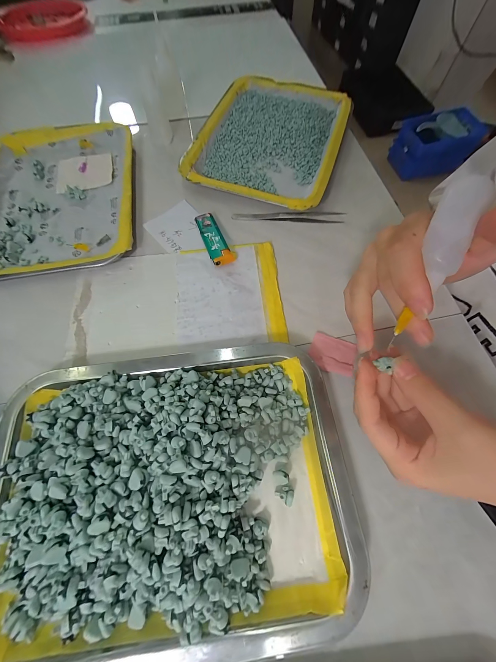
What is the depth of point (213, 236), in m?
0.273
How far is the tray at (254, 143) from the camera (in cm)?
35.0
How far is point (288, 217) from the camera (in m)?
0.298
